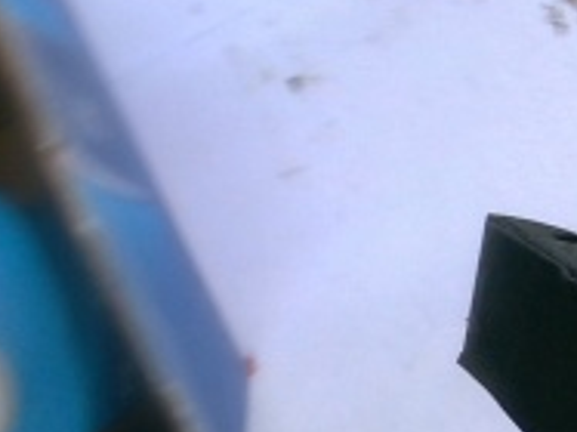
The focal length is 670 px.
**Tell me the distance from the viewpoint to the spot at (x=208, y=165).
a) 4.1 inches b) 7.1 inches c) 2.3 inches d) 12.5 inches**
d

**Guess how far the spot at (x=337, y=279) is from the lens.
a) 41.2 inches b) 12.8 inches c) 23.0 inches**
b

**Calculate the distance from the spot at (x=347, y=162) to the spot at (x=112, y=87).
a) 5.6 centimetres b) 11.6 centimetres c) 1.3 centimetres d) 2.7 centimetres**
b

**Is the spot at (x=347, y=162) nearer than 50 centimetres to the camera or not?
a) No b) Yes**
b

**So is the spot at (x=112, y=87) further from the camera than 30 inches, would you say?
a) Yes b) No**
b

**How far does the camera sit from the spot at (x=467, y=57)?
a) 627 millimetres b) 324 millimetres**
b

